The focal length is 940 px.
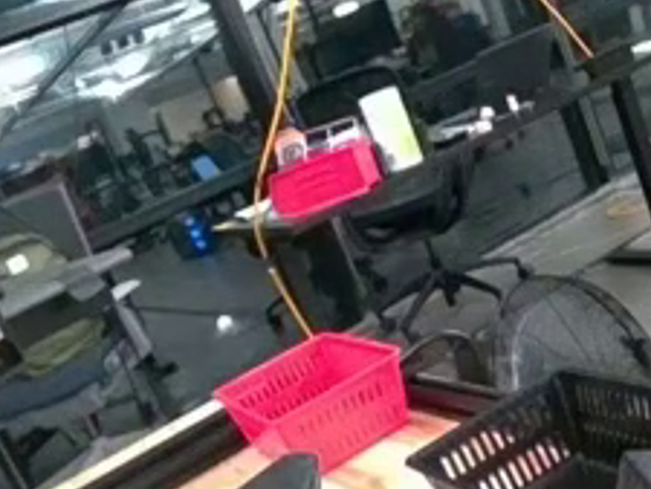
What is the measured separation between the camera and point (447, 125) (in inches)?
113.33

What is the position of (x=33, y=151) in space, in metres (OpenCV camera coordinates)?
(-1.192, -0.372, 3.978)

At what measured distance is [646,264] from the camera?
361.0 centimetres

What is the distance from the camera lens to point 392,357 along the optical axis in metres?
0.686

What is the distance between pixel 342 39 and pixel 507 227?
130.7cm

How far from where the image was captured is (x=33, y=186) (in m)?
3.625

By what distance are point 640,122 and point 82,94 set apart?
226.6cm

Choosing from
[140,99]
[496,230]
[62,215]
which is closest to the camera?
[62,215]

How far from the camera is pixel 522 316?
184.7 centimetres

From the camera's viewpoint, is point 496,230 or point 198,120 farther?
point 496,230

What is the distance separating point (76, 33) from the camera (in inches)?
159.27

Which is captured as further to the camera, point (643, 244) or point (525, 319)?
point (643, 244)

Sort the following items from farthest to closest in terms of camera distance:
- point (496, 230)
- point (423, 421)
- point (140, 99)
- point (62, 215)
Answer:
point (496, 230)
point (140, 99)
point (62, 215)
point (423, 421)

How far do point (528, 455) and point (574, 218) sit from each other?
4.303 metres

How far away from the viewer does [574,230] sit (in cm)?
446.2

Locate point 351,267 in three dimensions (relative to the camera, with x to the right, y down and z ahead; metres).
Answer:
(0.089, 0.078, 3.019)

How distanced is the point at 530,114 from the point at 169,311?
186.8cm

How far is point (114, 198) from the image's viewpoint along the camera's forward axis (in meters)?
4.071

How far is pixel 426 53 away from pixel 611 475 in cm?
437.7

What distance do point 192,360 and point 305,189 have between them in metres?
1.610

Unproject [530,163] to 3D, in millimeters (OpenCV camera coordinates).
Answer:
(1134, -439, 5120)

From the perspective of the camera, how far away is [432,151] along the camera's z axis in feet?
8.874
